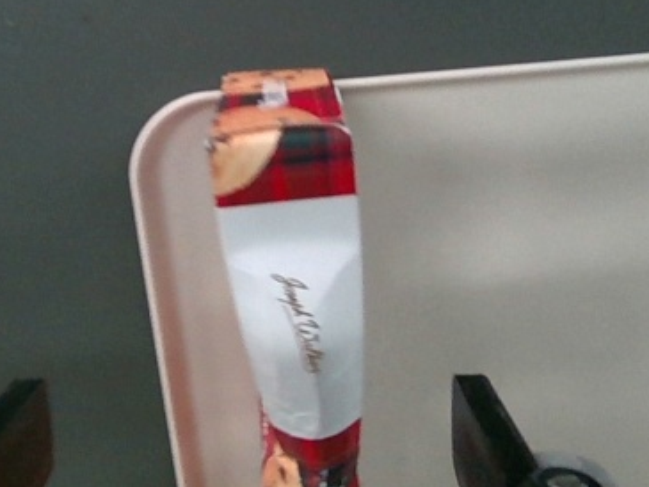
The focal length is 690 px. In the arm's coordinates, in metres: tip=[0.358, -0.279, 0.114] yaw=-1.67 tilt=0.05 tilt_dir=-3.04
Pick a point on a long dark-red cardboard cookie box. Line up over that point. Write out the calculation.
Long dark-red cardboard cookie box: at (297, 343)
Going straight down, the gripper lands at: (249, 344)
Error right in the image ≈ 0.012 m
Error up in the image ≈ 0.002 m
Image right, in the arm's axes = (cos(yaw), sin(yaw)) = (cos(-1.67), sin(-1.67)) = (-0.099, -0.995)
Image up, in the arm's axes = (-sin(yaw), cos(yaw)) = (0.995, -0.099)
Move = error right × image right + error up × image up = 0.012 × (-0.099, -0.995) + 0.002 × (0.995, -0.099) = (0.001, -0.012) m
Target = tip + move = (0.358, -0.279) + (0.001, -0.012) = (0.359, -0.291) m
Distance to move = √(0.001² + (-0.012)²) = 0.012 m
Lined up already (within 0.02 m)? 0.012 < 0.02, so yes
